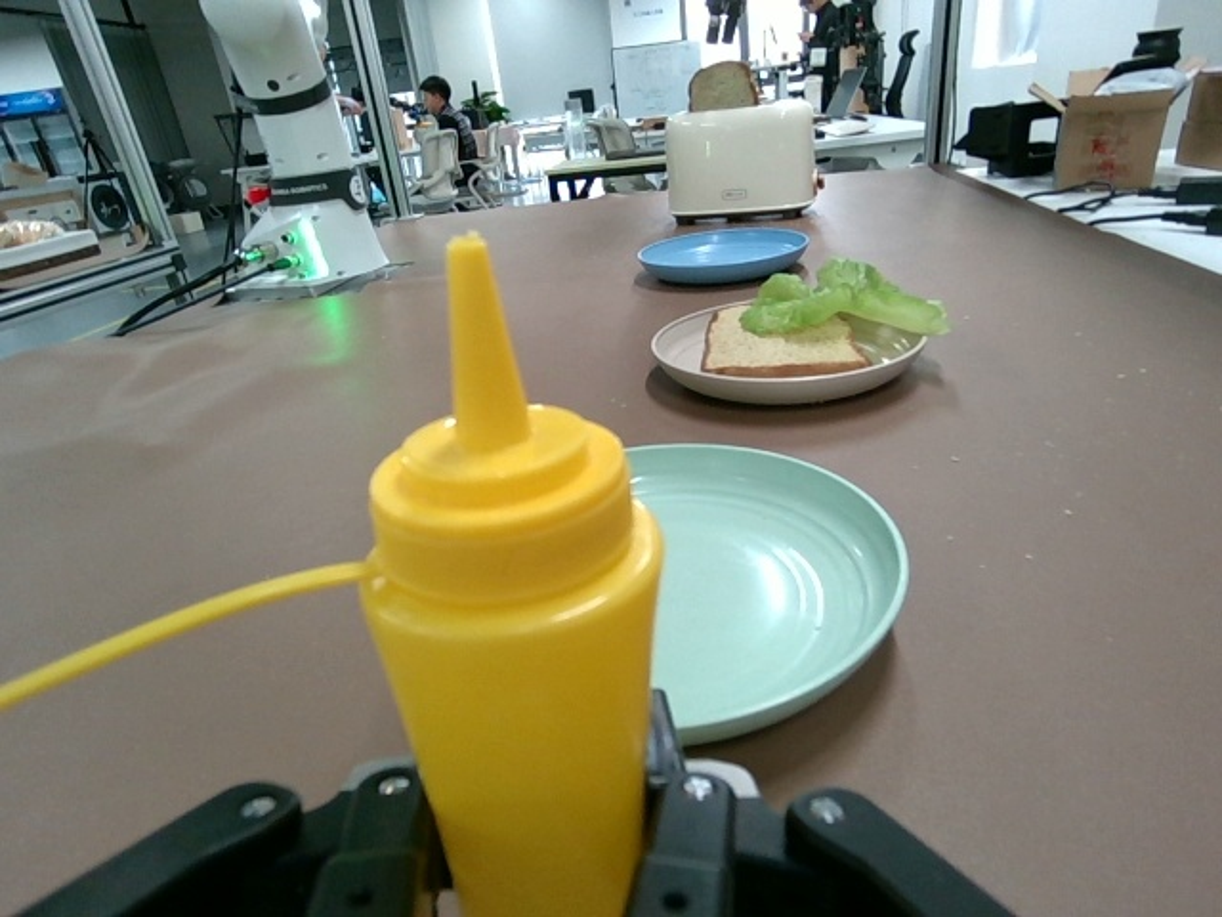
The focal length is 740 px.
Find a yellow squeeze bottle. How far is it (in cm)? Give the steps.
Position in the image: (510, 591)
Edges: (373, 568), (655, 588)
Size in pixels = √((655 − 373)² + (588 − 568)²) = 283 px
Actual size ≈ 3.5 cm
Depth = focal length × actual size ÷ size in pixels = 740 × 3.5 ÷ 283 = 9.2 cm
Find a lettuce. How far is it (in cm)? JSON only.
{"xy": [850, 287], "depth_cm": 57.4}
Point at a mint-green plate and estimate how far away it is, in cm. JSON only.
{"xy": [787, 564], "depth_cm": 32.2}
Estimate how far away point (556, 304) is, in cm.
79.9
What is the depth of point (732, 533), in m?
0.347
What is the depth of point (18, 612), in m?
0.361
